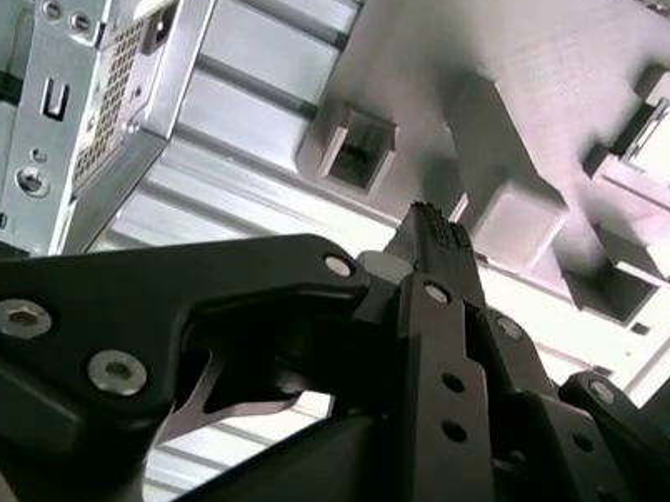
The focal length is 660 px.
Relative to the camera, the point at (x=240, y=70) sits at a depth of 349 millimetres.
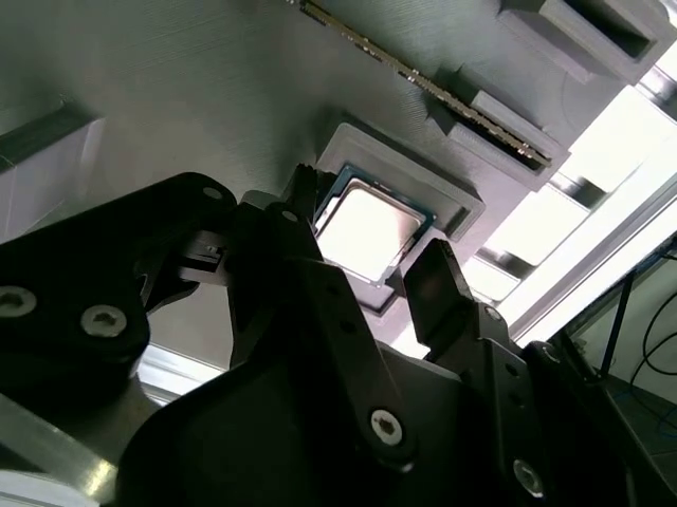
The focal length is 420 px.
Relative to the camera, the point at (x=515, y=396) sits at a depth of 85 millimetres.
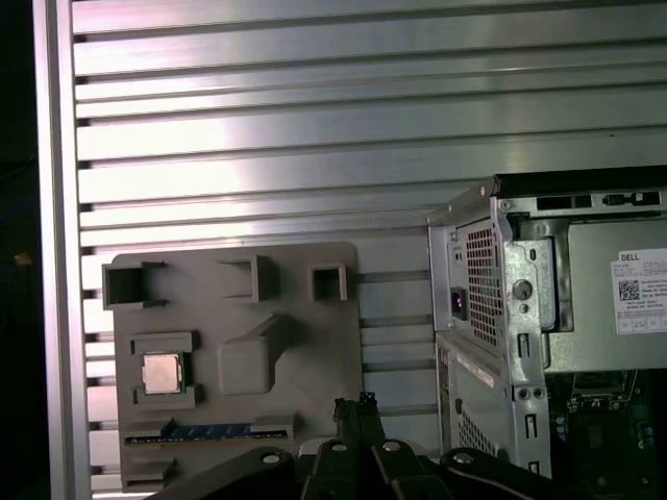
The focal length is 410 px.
Relative to the camera, the point at (x=222, y=85) sits at a depth of 379 millimetres.
